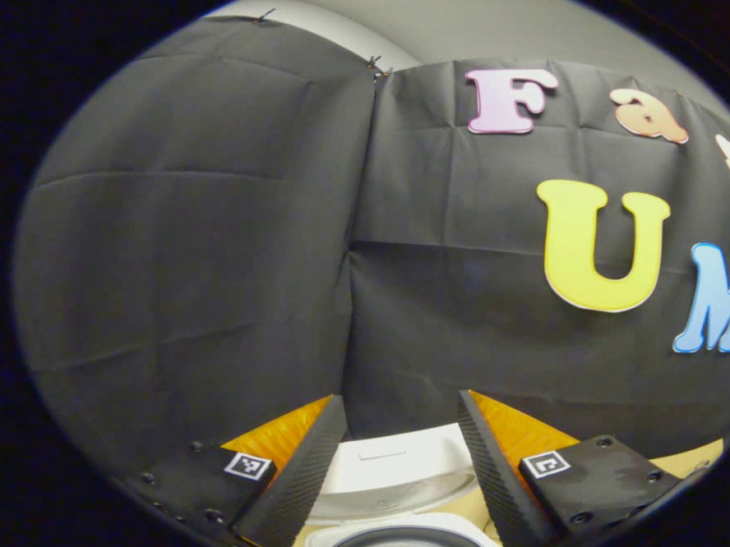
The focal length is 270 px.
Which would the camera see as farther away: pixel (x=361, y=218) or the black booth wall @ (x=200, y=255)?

pixel (x=361, y=218)

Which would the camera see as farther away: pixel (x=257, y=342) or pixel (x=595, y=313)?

pixel (x=257, y=342)

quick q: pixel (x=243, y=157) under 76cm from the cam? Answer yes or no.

Yes

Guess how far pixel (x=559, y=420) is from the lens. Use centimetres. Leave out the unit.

43.8

